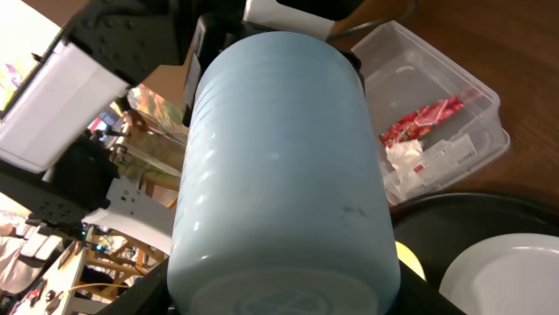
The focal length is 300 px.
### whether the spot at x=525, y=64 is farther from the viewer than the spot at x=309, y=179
yep

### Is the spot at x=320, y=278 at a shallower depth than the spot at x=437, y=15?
yep

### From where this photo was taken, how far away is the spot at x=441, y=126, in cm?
approx. 50.0 cm

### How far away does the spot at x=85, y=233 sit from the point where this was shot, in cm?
approx. 159.2 cm

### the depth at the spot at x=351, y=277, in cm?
approx. 6.6 cm

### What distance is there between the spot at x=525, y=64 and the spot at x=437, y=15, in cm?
approx. 24.7 cm

